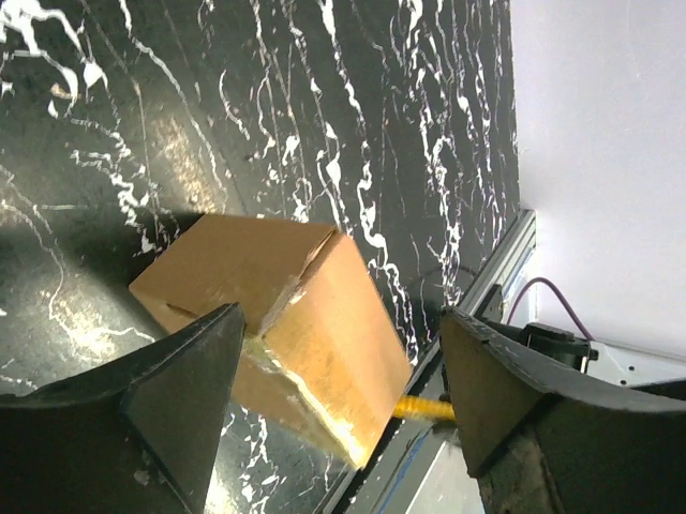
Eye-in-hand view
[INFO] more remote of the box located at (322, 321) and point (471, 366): the box located at (322, 321)
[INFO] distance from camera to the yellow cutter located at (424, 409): 9.2 inches
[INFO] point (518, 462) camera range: 3.3 inches
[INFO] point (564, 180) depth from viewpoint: 28.3 inches
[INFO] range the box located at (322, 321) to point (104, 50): 6.2 inches
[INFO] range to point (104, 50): 7.4 inches
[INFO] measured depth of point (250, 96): 9.9 inches
